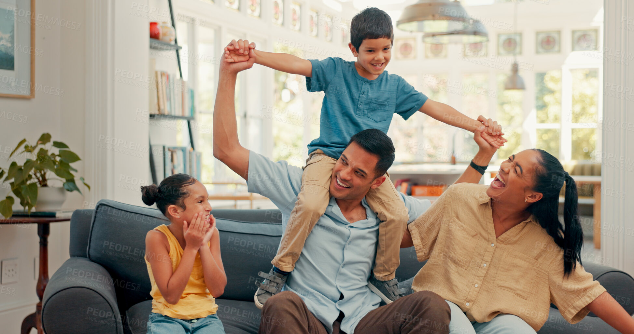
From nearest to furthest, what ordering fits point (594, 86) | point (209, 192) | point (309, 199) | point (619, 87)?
1. point (309, 199)
2. point (619, 87)
3. point (209, 192)
4. point (594, 86)

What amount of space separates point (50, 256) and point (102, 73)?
1214 mm

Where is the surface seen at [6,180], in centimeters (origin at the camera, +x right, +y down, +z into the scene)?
(-170, 8, 273)

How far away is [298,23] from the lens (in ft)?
22.9

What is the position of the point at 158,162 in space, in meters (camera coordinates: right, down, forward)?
(-1.17, -0.04, 3.69)

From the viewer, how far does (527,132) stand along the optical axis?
8602mm

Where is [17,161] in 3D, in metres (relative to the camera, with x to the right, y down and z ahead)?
(-1.78, -0.03, 2.98)

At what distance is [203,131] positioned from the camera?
5.32 meters

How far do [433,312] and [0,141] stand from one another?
8.72ft

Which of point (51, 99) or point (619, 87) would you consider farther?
point (51, 99)

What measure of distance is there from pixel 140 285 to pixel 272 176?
802 millimetres

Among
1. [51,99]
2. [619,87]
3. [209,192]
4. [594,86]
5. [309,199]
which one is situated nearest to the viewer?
[309,199]

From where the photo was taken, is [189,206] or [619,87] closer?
[189,206]

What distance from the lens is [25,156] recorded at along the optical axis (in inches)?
120

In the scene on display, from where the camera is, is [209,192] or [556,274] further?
[209,192]

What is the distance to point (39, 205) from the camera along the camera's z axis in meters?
2.71

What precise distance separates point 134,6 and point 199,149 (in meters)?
2.23

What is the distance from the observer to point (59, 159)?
3.31 m

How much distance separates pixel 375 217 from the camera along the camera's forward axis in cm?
183

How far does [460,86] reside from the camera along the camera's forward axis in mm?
8891

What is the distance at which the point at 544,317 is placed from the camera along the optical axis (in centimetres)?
167

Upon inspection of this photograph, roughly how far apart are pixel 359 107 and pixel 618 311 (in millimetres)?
1104

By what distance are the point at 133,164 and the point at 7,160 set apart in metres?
0.70
